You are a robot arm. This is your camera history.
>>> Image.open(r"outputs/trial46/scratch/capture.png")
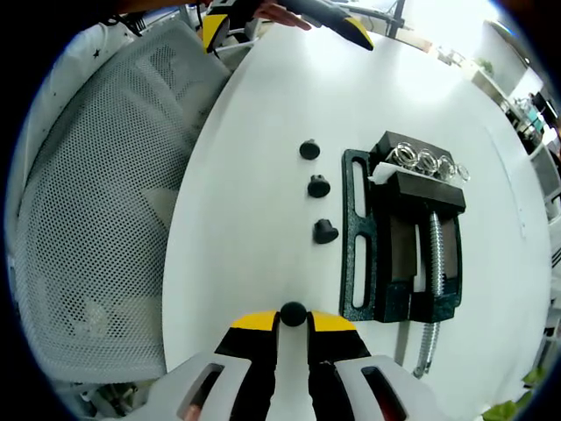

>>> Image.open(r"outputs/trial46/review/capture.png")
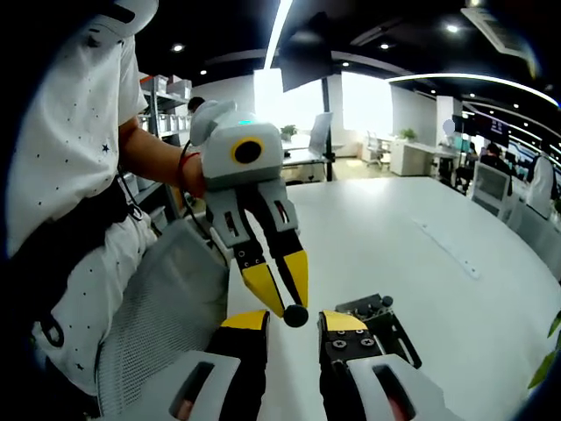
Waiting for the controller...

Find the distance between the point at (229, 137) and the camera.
0.129 meters
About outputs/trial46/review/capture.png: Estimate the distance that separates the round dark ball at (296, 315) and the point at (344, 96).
4.933 meters
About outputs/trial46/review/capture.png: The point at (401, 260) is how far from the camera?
0.395 meters
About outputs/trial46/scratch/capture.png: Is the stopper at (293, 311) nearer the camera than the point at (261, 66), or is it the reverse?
the stopper at (293, 311)
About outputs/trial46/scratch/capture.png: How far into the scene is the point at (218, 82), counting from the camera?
0.218 meters
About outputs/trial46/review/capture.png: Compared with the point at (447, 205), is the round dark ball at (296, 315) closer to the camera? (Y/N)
Y
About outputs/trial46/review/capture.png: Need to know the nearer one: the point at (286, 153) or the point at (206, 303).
the point at (206, 303)
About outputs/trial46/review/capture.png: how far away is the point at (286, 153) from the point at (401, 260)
0.847 meters
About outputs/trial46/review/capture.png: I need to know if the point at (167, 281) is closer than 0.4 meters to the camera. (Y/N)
Y
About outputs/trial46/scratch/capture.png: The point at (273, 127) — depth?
0.183 meters
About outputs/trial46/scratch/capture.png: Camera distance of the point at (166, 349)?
0.119 meters
